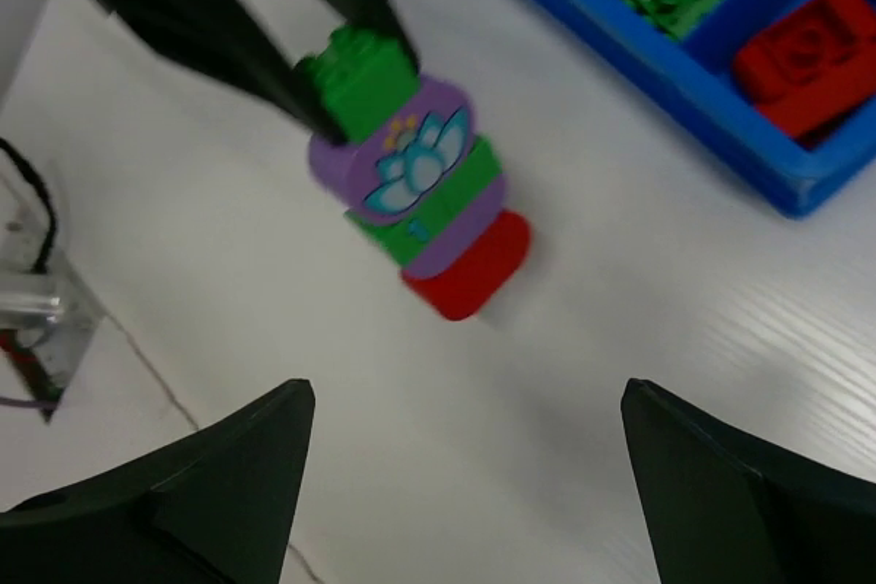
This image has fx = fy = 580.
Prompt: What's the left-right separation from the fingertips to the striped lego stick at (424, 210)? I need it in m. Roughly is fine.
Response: Should be 0.02 m to the left.

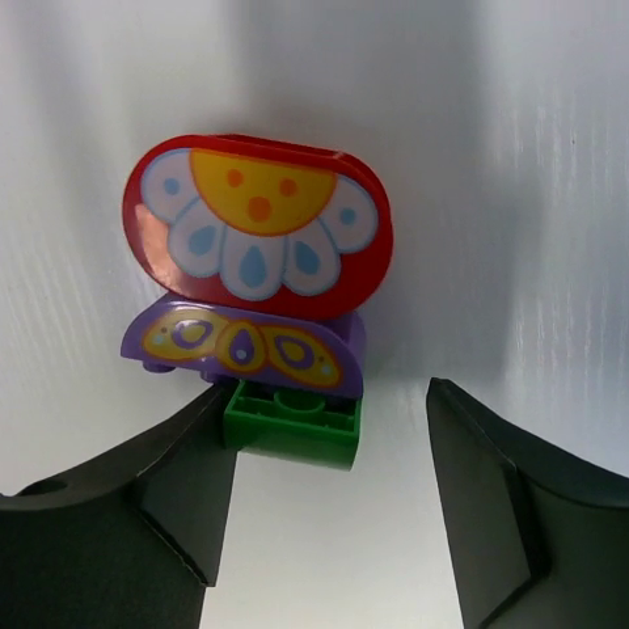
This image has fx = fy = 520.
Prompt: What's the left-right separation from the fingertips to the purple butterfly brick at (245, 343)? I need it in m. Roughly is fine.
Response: Should be 0.02 m to the left.

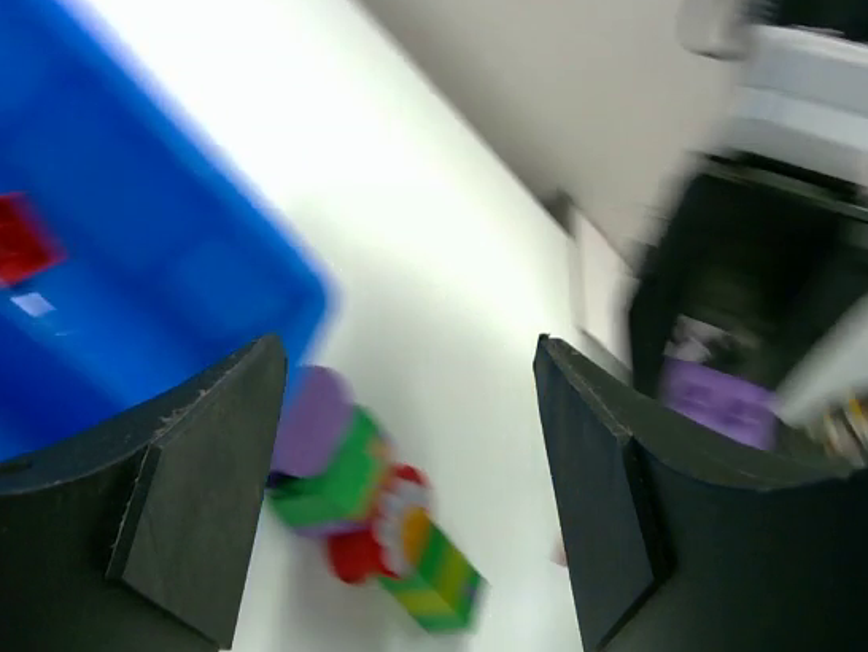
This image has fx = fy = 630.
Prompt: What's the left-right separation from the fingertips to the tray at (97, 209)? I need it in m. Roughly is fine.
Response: Should be 0.14 m to the left.

